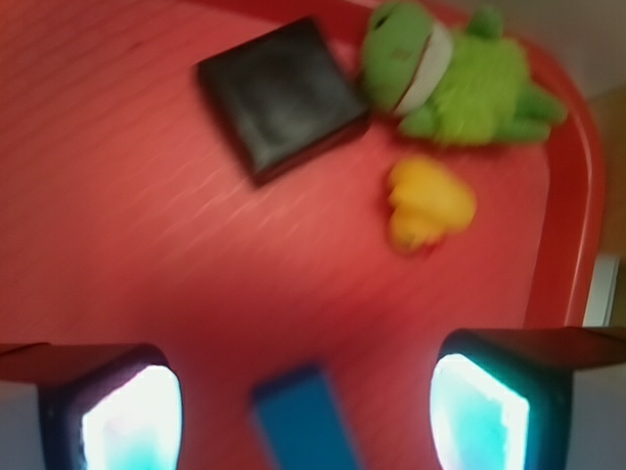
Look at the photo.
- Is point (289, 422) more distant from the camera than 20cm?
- no
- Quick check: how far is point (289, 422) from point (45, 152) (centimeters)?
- roughly 13.2cm
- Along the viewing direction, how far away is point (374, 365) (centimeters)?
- roughly 14.0cm
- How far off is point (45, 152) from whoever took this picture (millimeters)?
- roughly 113mm
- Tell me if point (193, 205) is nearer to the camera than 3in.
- no
